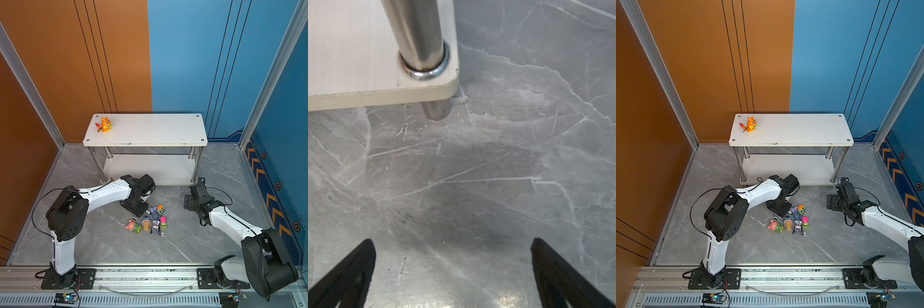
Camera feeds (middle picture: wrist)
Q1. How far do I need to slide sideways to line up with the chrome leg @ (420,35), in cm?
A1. Taken left-right from the claw, the chrome leg @ (420,35) is located 1.3 centimetres left.

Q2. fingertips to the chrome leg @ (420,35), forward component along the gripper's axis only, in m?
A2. Along where the gripper points, the separation between its tips and the chrome leg @ (420,35) is 0.031 metres.

